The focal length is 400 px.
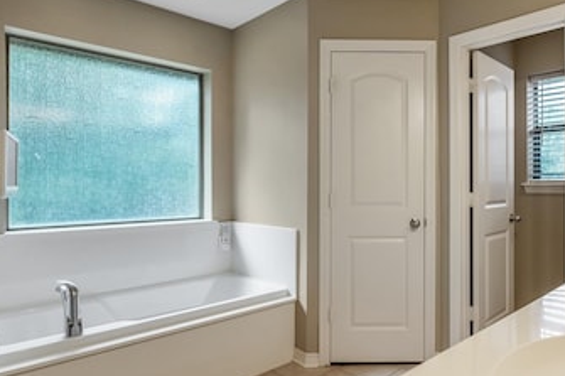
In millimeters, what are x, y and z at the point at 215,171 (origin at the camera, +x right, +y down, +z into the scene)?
(-471, -134, 3391)

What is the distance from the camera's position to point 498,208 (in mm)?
2437

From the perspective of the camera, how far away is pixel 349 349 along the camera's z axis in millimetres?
2543

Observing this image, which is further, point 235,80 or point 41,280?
point 235,80

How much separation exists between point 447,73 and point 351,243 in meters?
1.24

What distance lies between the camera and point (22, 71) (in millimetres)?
2817

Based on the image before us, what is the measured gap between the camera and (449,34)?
231 centimetres

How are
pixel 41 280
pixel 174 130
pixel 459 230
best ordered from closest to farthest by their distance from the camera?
pixel 459 230 → pixel 41 280 → pixel 174 130

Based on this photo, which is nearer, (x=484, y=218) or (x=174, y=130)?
(x=484, y=218)

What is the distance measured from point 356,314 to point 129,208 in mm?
1792

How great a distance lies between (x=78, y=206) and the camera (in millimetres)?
2995

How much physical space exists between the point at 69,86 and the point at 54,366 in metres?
1.77

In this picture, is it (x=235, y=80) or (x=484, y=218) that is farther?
(x=235, y=80)

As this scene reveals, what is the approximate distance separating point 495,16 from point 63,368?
9.02ft

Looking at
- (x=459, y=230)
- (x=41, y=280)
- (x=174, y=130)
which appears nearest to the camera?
(x=459, y=230)

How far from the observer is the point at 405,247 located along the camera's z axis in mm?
2451

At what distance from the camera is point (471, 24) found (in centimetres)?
218

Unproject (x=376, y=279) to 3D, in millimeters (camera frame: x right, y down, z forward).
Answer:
(635, 588, 2503)

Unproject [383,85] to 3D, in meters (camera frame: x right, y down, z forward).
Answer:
(0.67, -0.66, 2.47)

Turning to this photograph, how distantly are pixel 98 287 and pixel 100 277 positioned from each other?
2.5 inches

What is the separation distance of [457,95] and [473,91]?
0.37 feet

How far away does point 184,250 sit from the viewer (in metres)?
3.25

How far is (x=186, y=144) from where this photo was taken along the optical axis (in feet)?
11.2
